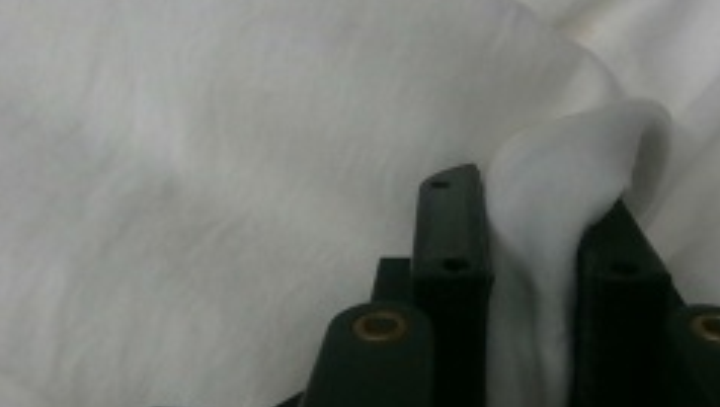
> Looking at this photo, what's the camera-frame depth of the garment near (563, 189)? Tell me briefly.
88mm, roughly.
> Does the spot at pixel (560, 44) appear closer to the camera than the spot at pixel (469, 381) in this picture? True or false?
false
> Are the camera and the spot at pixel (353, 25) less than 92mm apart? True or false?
false
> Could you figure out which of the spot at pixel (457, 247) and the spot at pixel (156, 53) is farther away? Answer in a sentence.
The spot at pixel (156, 53) is farther.
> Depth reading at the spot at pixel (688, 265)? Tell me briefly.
Depth: 118mm.
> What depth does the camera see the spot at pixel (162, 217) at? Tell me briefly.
Looks like 147mm.
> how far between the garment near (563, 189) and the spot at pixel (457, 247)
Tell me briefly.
Roughly 19mm.
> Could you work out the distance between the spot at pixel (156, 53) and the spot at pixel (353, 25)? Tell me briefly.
roughly 52mm
